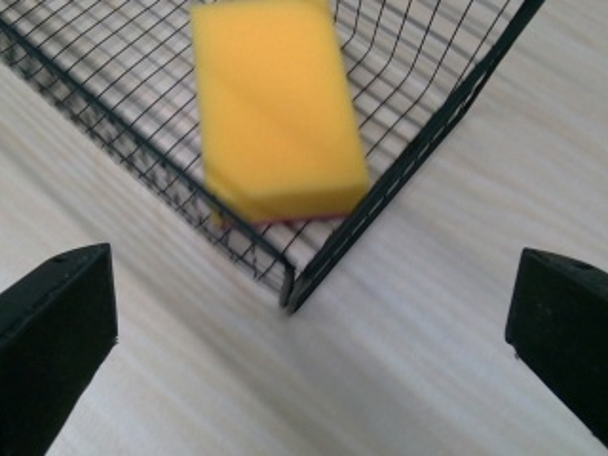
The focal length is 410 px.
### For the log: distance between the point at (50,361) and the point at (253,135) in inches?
5.3

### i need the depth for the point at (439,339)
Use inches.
7.4

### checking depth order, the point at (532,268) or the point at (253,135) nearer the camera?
point at (532,268)

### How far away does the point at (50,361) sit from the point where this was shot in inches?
2.4

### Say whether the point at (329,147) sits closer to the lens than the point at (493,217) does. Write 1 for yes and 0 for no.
1

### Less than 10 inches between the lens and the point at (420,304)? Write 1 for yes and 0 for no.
1

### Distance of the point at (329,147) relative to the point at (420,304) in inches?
3.2

